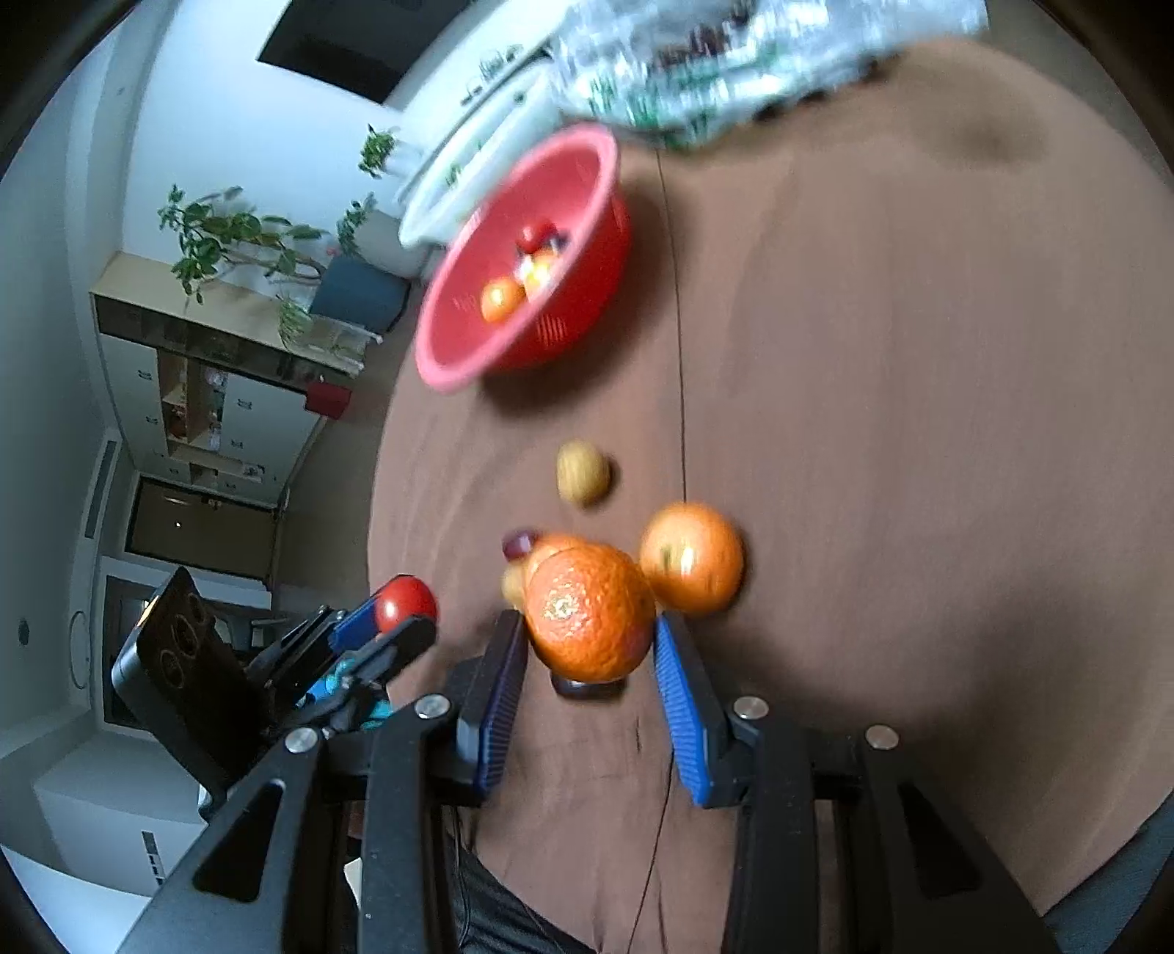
Which is closer to where the photo was taken from, the orange @ column 588, row 601 or the red bowl?
A: the red bowl B: the orange
B
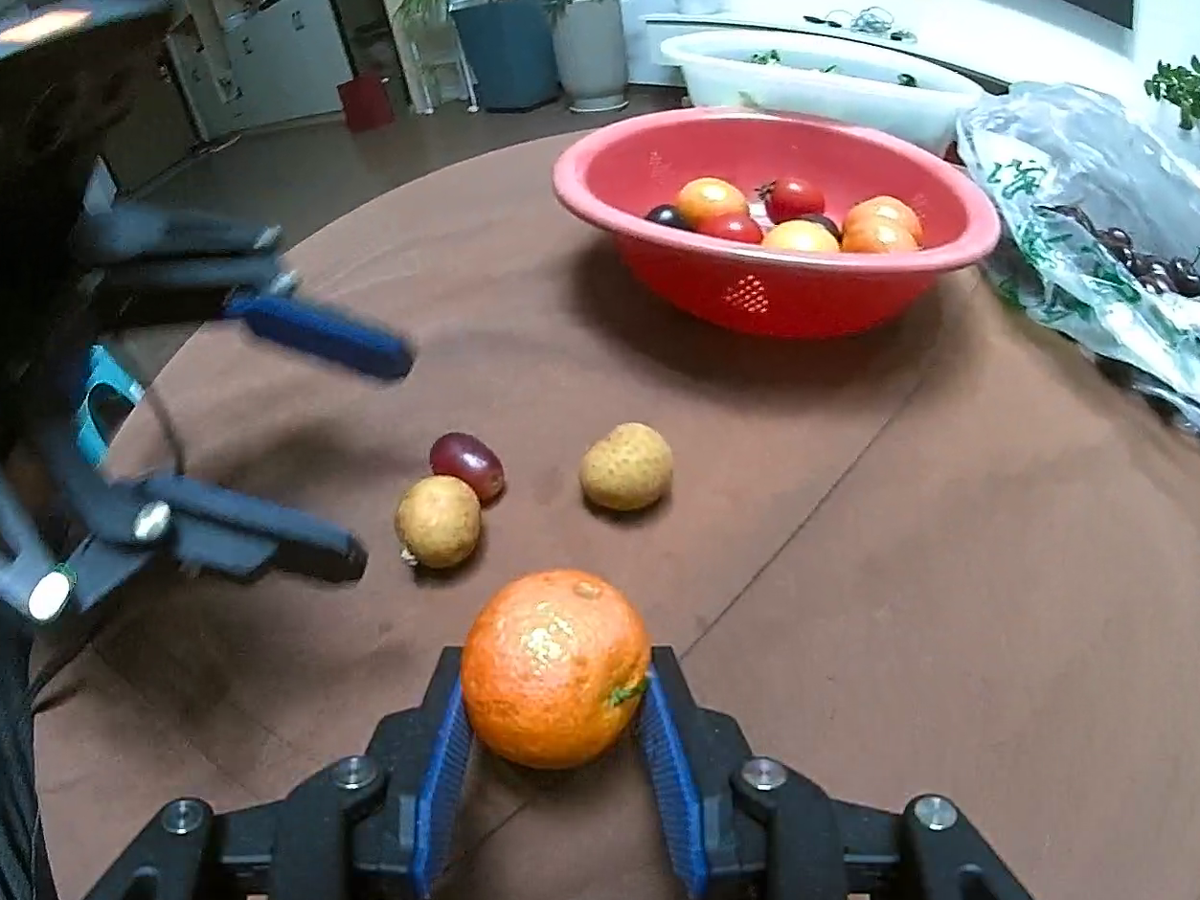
Which is closer to where the photo was taken from, the orange @ column 554, row 652 or the red bowl?
A: the orange B: the red bowl
A
